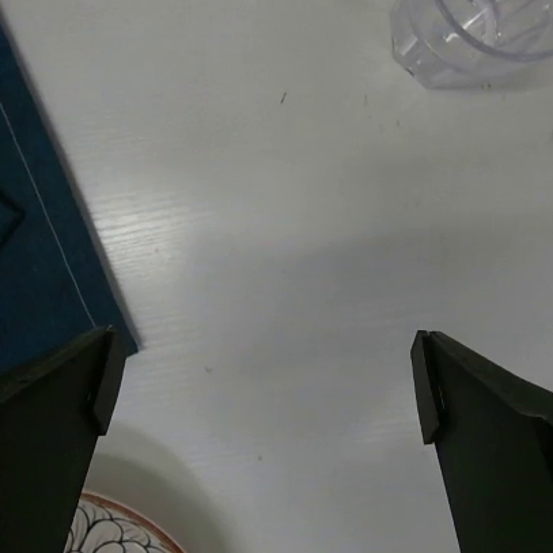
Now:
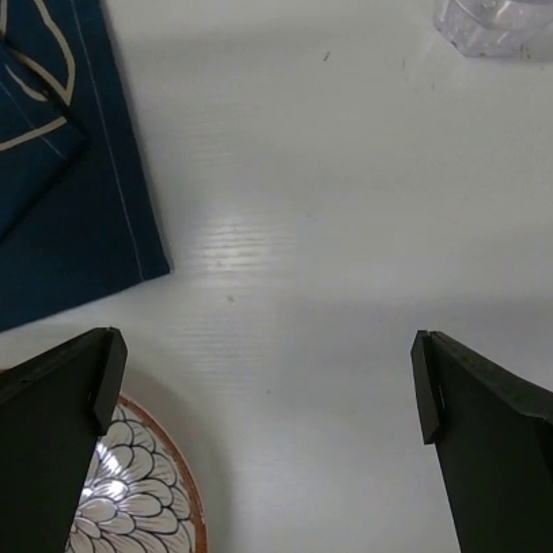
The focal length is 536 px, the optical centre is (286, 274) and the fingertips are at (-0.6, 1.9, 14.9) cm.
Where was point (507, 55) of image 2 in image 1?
[469, 86]
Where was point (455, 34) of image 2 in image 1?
[416, 67]
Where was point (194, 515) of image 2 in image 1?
out of view
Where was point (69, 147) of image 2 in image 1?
[1, 227]
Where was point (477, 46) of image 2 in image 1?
[440, 80]
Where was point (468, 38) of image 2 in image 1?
[430, 72]
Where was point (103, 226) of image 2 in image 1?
[54, 311]
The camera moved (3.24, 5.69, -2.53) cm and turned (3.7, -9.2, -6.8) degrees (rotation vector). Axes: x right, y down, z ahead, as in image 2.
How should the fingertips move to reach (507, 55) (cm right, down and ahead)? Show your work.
Same point in image 1: (469, 86)
Lens distortion: small
Without the rotation = (469, 86) rotated by (-3.7, 9.2, 6.8) degrees = (587, 141)
Shift in y = 141 - 55 = 86 px
Pixels from centre = 141 - 274 = -133 px
Depth = (focal length · move down - pixels from centre · move ahead) / shift = (536 · 5.69 - (-133) · (-2.53)) / 86 = (3049.84 - 336.49) / 86 = 2713.35 / 86 = 31.6 cm
Right of the camera ≈ 13.2 cm
Down from the camera ≈ -13.1 cm
Offset = (right, down, depth) - fingertips = (13.2, -13.1, 31.6) - (-0.6, 1.9, 14.9) = (13.8, -15.0, 16.7) cm
Between the fingers? no
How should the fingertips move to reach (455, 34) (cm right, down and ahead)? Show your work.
Same point in image 1: (416, 67)
Lens distortion: small
Without the rotation = (416, 67) rotated by (-3.7, 9.2, 6.8) degrees = (530, 118)
Shift in y = 118 - 34 = 84 px
Pixels from centre = 118 - 274 = -156 px
Depth = (focal length · move down - pixels from centre · move ahead) / shift = (536 · 5.69 - (-156) · (-2.53)) / 84 = (3049.84 - 394.68) / 84 = 2655.16 / 84 = 31.6 cm
Right of the camera ≈ 10.1 cm
Down from the camera ≈ -14.4 cm
Offset = (right, down, depth) - fingertips = (10.1, -14.4, 31.6) - (-0.6, 1.9, 14.9) = (10.7, -16.3, 16.7) cm
Between the fingers? no
